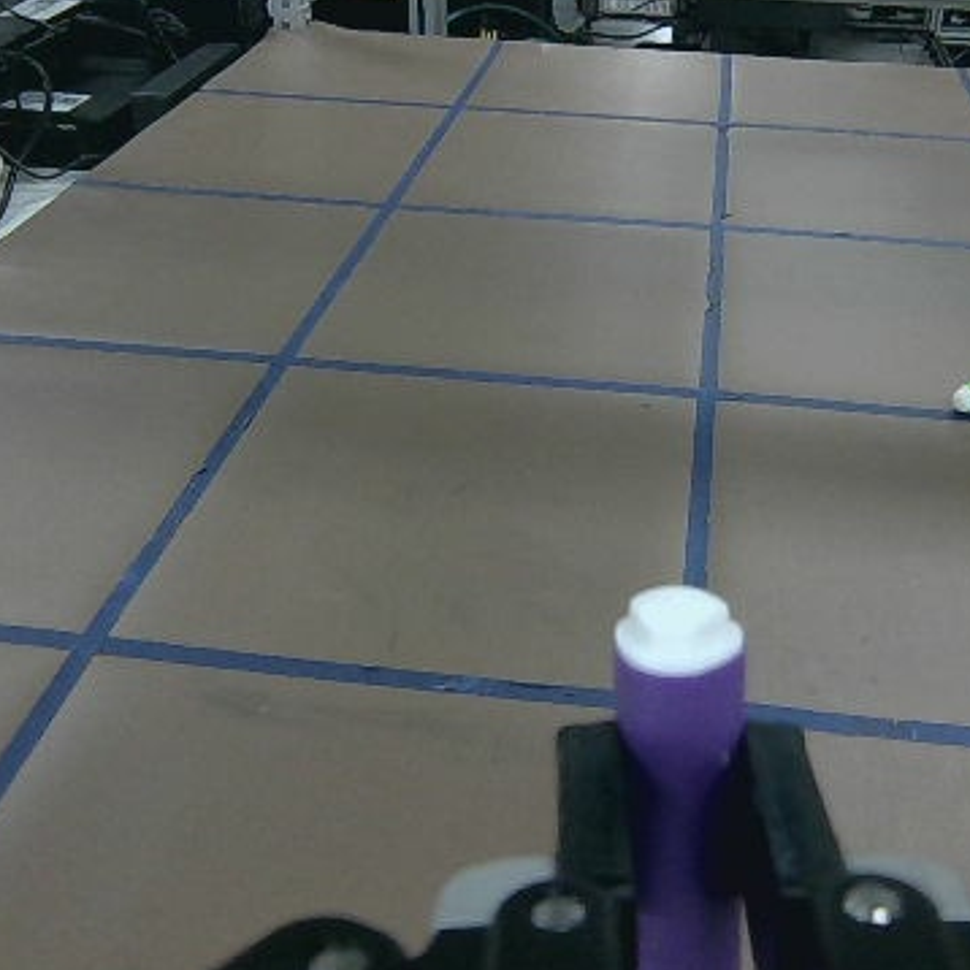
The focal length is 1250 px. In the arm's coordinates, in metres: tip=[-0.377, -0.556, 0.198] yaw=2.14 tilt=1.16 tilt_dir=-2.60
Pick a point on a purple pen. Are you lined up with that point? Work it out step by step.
Purple pen: pixel (678, 640)
Where the gripper would land, going straight down: (678, 803)
Gap right in the image: about -0.003 m
Gap up in the image: about -0.005 m (as if seen from straight overhead; perspective puts the point's pixel above the landing spot)
Image right, in the arm's axes = (cos(yaw), sin(yaw)) = (cos(2.14), sin(2.14)) = (-0.539, 0.842)
Image up, in the arm's axes = (-sin(yaw), cos(yaw)) = (-0.842, -0.539)
Move = gap right * image right + gap up * image up = -0.003 * (-0.539, 0.842) + (-0.005) * (-0.842, -0.539) = (0.006, 0.000) m
Goal = tip + move = (-0.377, -0.556) + (0.006, 0.000) = (-0.371, -0.556) m
Length of the move = sqrt(0.006^2 + 0.000^2) = 0.006 m
Lined up (within 0.02 m)? 0.006 < 0.02, so yes
